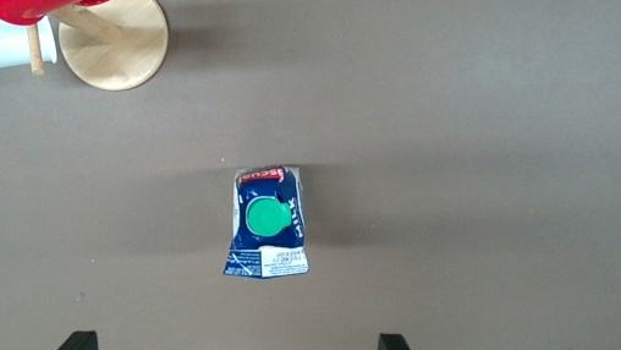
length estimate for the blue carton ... 0.09 m.
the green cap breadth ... 0.04 m.
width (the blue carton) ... 0.06 m.
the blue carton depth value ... 0.39 m.
